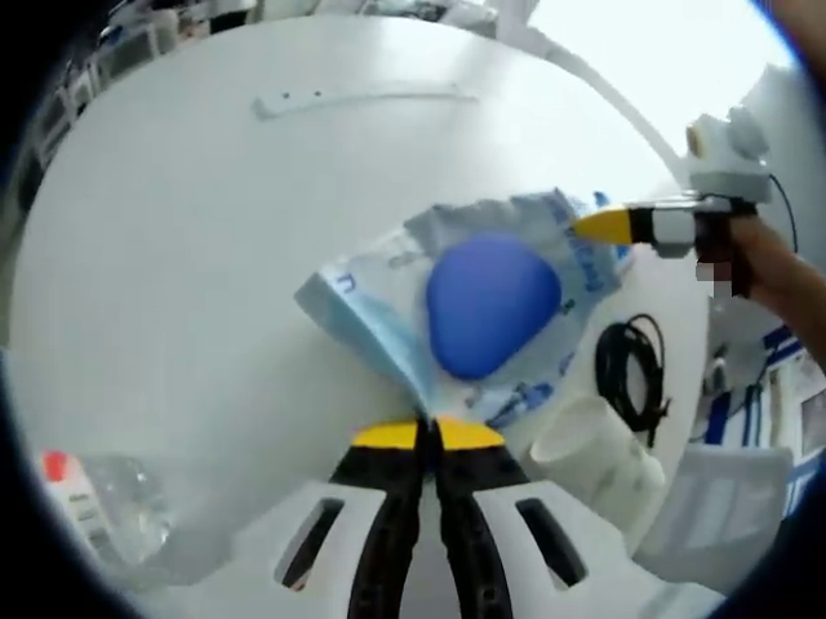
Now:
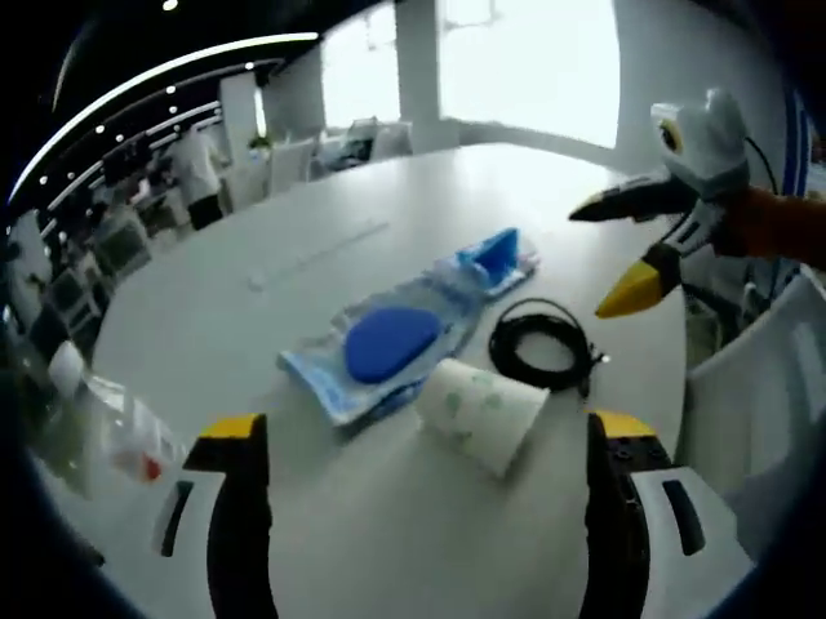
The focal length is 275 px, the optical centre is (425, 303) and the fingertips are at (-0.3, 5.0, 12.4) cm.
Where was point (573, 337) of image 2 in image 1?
[653, 373]
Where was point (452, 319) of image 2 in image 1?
[574, 294]
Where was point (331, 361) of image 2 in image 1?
[403, 314]
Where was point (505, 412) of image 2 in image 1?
[642, 492]
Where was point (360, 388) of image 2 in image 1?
[451, 386]
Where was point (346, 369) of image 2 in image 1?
[427, 340]
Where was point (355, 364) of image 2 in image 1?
[444, 337]
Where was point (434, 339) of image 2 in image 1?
[549, 320]
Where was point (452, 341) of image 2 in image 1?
[572, 333]
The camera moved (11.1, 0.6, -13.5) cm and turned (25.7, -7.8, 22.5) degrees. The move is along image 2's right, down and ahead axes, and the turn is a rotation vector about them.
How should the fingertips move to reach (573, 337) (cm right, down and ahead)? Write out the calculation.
Match in image 1: (653, 373)
Lens distortion: too large to triangulate
Depth by eye: about 26.5 cm
Right of the camera: about 16.0 cm
Down from the camera: about 3.6 cm
From the fingertips = (right, down, depth) - fingertips = (16.0, 3.6, 26.5) - (-0.3, 5.0, 12.4) = (16.3, -1.4, 14.1) cm
If I closed now, would that point be between the fingertips? no
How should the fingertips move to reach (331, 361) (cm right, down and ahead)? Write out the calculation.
Match in image 1: (403, 314)
Lens distortion: small
With the camera's turn undone = (403, 314) rotated by (-25.7, 7.8, -22.5) degrees = (473, 447)
Shift in x = 473 - 331 = 142 px
Pixels from centre = 473 - 425 = 48 px
Depth = (focal length * move right - pixels from centre * move ahead) / shift = (275 * 11.1 - 48 * (-13.5)) / 142 = (3052.5 - (-648)) / 142 = 3700.5 / 142 = 26.1 cm
Right of the camera: about -9.5 cm
Down from the camera: about 5.8 cm
From the fingertips = (right, down, depth) - fingertips = (-9.5, 5.8, 26.1) - (-0.3, 5.0, 12.4) = (-9.2, 0.8, 13.7) cm
If I closed now, would that point be between the fingertips? no
